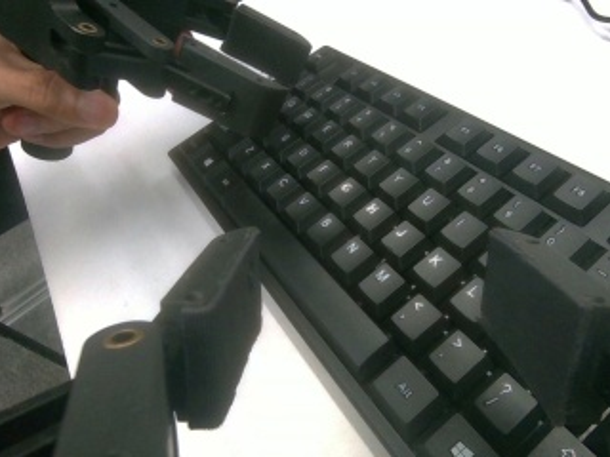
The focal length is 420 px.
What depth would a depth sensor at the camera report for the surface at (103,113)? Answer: 195 millimetres from the camera.
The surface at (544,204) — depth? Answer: 157 millimetres, roughly.
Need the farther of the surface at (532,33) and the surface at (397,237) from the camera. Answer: The more distant is the surface at (532,33).
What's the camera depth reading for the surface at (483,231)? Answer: It's about 153 millimetres away.
